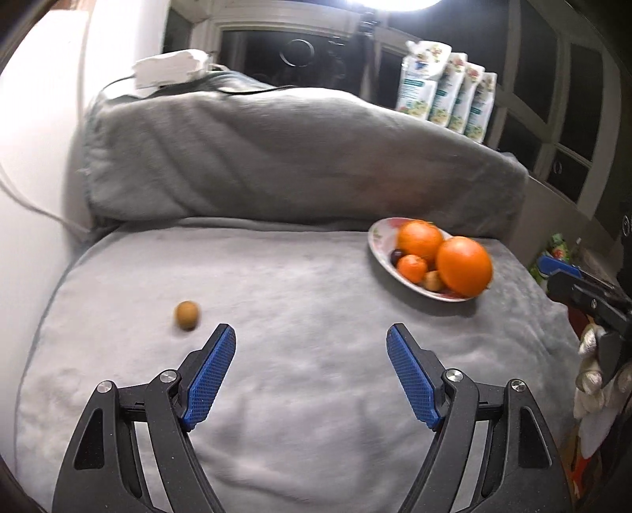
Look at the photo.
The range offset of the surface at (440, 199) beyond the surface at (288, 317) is 13.7 centimetres.
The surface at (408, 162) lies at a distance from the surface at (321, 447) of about 35.7 centimetres.
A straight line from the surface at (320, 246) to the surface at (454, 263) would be 17.8 centimetres long.
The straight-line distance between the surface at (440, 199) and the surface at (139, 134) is 48.2 centimetres.
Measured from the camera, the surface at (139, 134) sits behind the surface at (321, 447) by 9.3 centimetres.
